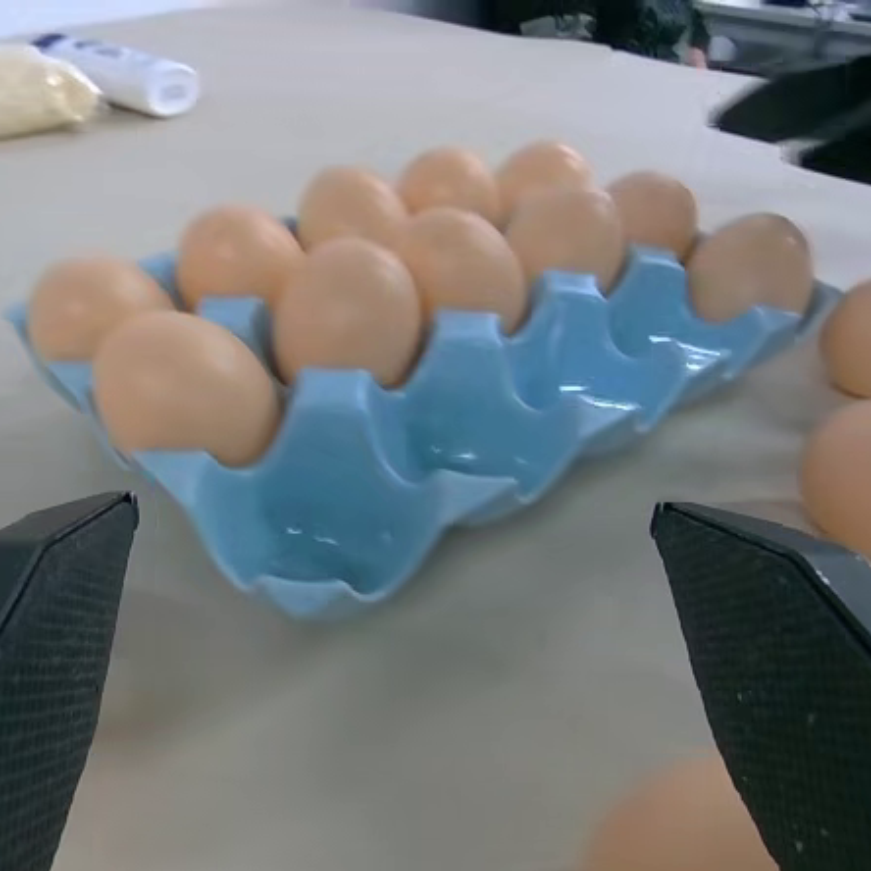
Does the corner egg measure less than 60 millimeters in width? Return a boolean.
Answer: True
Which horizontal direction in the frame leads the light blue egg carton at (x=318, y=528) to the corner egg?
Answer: left
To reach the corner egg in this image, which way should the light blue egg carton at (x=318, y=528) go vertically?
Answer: up
